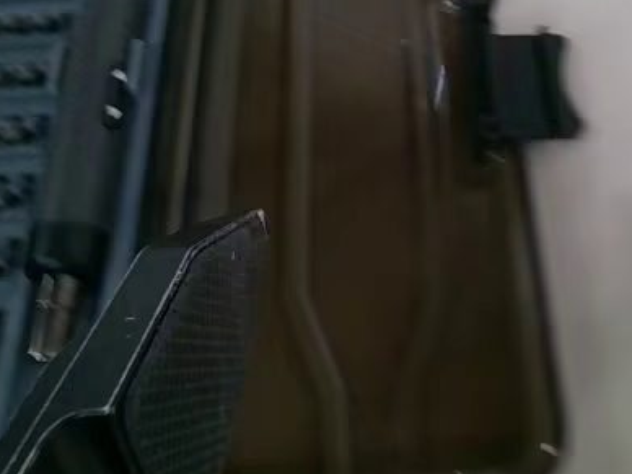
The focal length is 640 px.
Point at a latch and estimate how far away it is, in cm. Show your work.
Location: (525, 85)
Edges: (467, 73), (560, 62)
Apparent span = √((560 − 467)² + (73 − 62)²) = 94 px
True span ≈ 2.6 cm
Distance = focal length × true span / apparent span = 640 × 2.6 / 94 = 17.7 cm
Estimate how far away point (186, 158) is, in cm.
15.9
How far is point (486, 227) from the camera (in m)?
0.15
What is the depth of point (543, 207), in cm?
15.5
